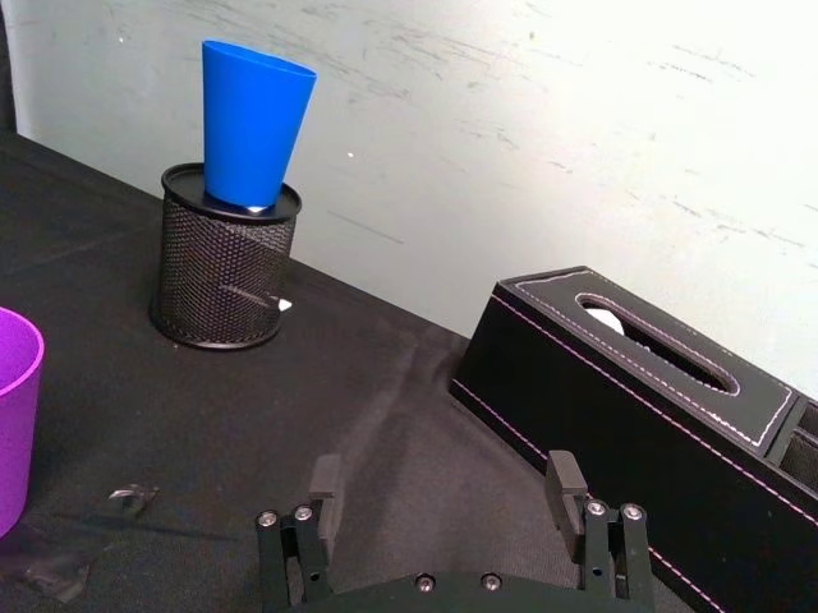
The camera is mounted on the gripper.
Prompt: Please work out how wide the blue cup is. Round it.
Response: Roughly 5 cm.

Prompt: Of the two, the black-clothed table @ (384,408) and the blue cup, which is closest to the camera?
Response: The blue cup.

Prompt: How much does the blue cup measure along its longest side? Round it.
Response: Roughly 10 cm.

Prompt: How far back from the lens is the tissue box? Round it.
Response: Roughly 28 cm.

